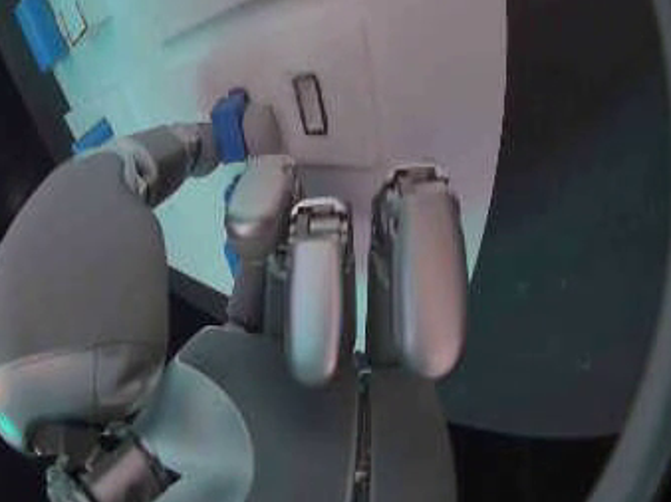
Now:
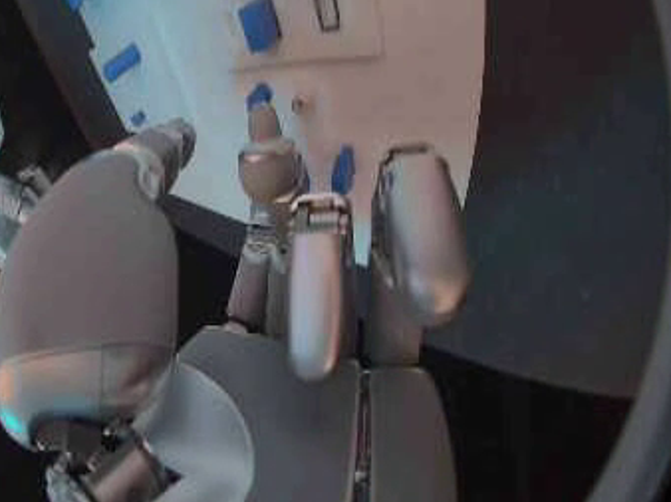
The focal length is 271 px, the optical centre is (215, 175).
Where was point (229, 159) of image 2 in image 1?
[210, 237]
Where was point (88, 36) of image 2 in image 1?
[64, 99]
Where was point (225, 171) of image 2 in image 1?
[207, 249]
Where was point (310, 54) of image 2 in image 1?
[293, 155]
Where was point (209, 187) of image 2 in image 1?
[191, 261]
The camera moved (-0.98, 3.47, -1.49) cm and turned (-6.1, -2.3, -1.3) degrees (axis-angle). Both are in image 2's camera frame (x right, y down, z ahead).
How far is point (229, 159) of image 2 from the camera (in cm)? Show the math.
Match in image 1: (210, 237)
Lens distortion: too large to triangulate
Depth by eye ≈ 27.1 cm
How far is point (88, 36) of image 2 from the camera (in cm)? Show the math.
Match in image 1: (64, 99)
Lens distortion: too large to triangulate
Depth by eye ≈ 32.4 cm
